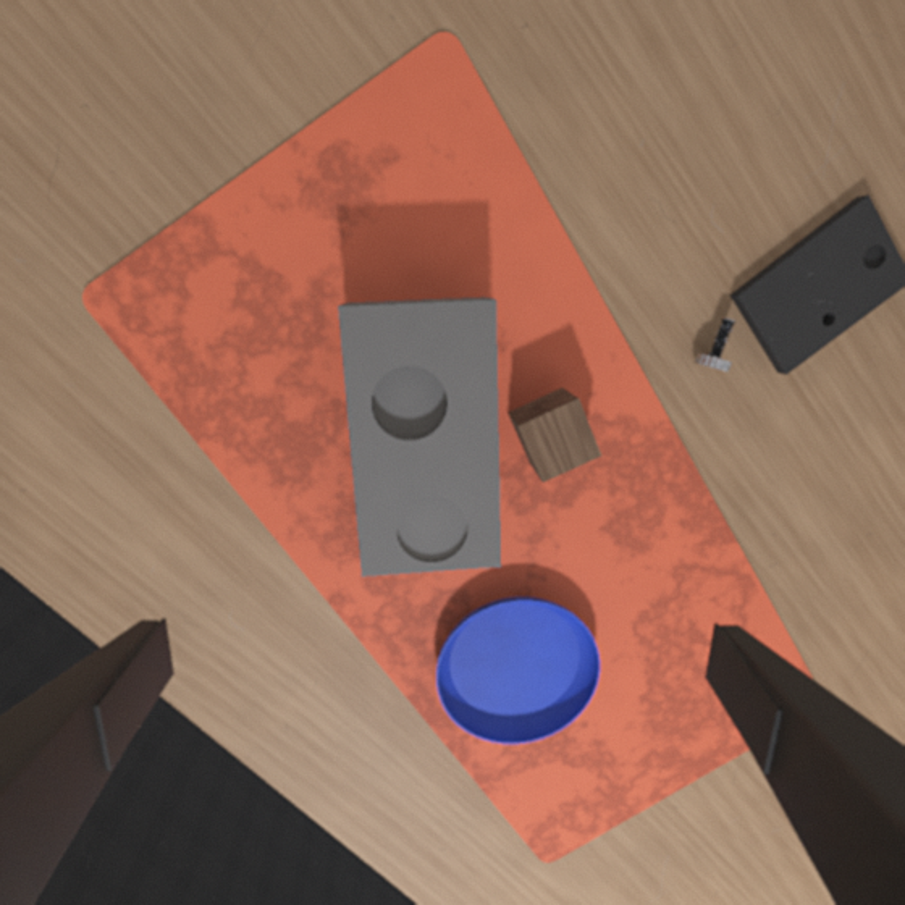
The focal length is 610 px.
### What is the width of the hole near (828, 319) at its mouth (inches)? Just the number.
0.3

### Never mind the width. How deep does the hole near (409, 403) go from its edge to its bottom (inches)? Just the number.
0.4

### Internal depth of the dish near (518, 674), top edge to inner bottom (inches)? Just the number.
0.5

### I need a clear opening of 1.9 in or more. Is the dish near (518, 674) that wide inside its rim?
yes

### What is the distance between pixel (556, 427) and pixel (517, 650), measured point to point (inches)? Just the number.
6.2

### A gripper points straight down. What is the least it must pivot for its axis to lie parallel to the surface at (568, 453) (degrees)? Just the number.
90

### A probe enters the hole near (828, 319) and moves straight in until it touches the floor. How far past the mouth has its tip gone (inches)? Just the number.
0.3

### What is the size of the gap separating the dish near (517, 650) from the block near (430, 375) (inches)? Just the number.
1.5

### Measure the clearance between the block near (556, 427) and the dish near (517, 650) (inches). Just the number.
3.1

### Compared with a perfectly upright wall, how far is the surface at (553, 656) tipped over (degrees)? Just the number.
90

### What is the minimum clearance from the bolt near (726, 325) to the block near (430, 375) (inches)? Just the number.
4.7

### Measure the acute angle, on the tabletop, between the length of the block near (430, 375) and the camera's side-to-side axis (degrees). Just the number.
88

